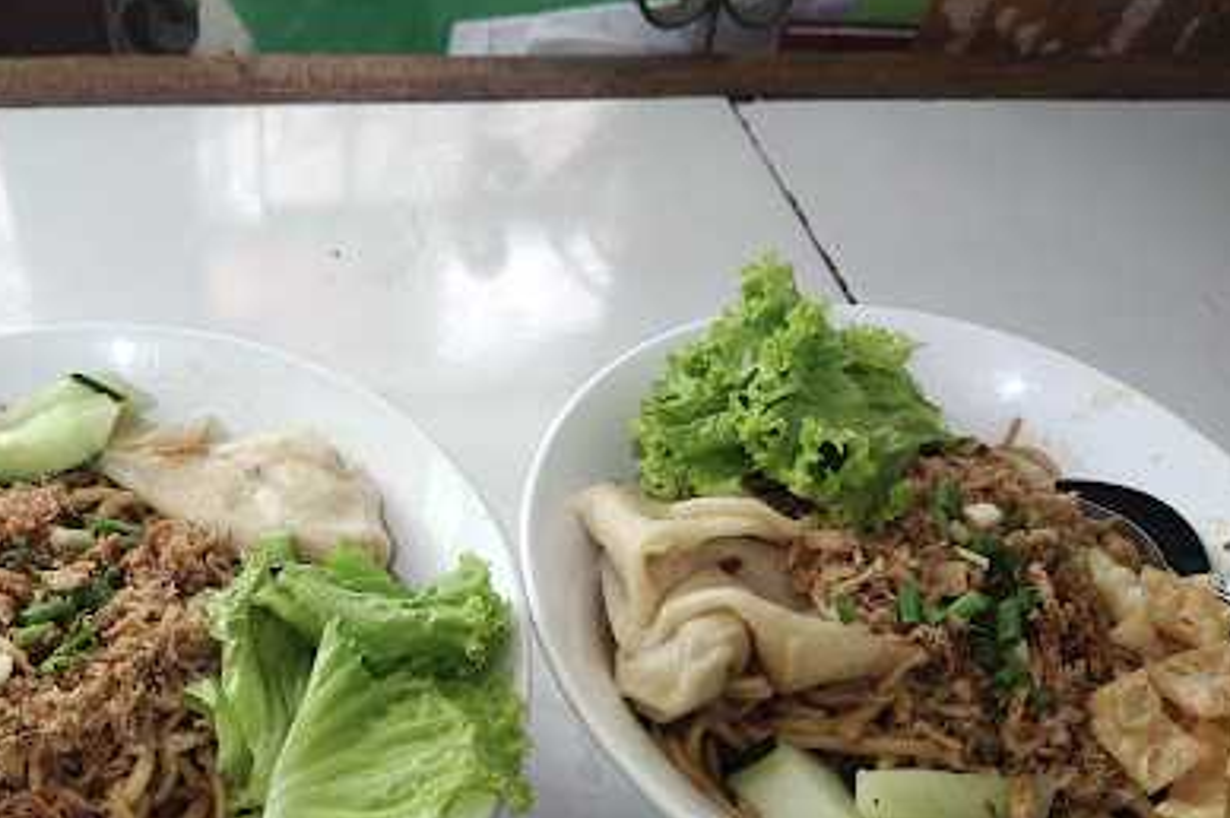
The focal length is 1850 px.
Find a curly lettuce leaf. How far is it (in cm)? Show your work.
Position in the image: (787, 407)
Opposite edges: (648, 397), (943, 423)
Size in pixels = sqrt((943 - 648)**2 + (423 - 397)**2) = 296 px
Physical size ~ 7.4 cm
Distance from the camera = focal length * physical size / size in pixels = 1850 * 7.4 / 296 = 46.2 cm
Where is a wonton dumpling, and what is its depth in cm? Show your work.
Position in the image: (255, 489)
Opposite edges: (106, 454), (385, 524)
Size in pixels = sqrt((385 - 106)**2 + (524 - 454)**2) = 288 px
Physical size ~ 7.0 cm
Distance from the camera = focal length * physical size / size in pixels = 1850 * 7.0 / 288 = 45.0 cm
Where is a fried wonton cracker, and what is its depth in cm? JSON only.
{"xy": [1203, 784], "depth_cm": 41.3}
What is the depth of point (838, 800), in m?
0.412
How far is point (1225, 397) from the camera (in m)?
0.620
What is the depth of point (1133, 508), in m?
0.480
